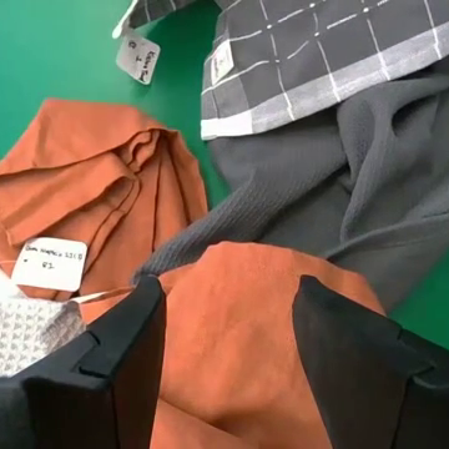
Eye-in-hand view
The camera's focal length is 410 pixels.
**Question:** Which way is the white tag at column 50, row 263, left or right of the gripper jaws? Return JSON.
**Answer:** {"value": "left"}

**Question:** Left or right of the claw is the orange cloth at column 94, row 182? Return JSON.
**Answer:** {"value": "left"}

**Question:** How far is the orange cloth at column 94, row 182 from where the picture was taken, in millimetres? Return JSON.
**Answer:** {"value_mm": 294}

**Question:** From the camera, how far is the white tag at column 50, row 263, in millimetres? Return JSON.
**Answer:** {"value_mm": 285}

